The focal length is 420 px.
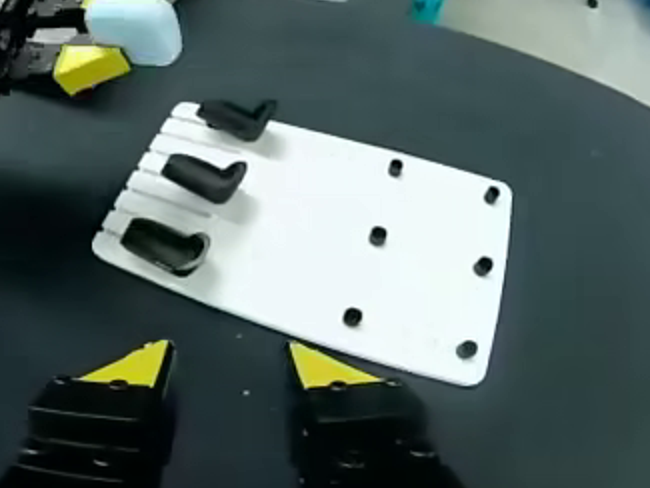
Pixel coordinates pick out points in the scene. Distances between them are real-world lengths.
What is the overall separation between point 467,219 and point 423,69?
0.171m

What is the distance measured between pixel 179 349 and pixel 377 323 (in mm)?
132

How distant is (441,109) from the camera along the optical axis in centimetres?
36.4

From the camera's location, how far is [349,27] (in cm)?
41.5

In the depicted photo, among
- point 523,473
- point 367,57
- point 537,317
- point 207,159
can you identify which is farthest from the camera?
point 367,57

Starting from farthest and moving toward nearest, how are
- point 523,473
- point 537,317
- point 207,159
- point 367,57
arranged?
point 367,57, point 207,159, point 537,317, point 523,473

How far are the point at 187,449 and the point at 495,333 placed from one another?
0.718 ft

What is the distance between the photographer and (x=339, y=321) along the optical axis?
0.899ft

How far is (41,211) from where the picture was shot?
306 millimetres

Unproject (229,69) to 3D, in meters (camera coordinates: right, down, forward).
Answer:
(-0.091, -0.173, 0.383)

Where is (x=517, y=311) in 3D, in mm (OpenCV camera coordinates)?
(143, 52, 287)

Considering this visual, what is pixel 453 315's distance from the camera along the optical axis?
0.910ft

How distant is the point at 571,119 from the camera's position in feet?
1.209

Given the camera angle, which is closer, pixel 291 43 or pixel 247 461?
pixel 247 461

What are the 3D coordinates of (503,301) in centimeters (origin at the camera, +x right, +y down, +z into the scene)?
(13.2, 4.4, 29.0)

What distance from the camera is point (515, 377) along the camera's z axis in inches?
10.52

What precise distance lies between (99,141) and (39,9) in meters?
0.173

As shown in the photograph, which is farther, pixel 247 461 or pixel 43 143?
pixel 43 143

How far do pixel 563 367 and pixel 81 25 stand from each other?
1.291 ft

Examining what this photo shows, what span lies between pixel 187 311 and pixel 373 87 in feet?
0.842

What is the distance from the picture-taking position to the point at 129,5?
0.535ft

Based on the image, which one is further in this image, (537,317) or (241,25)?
(241,25)

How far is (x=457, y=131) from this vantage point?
354mm
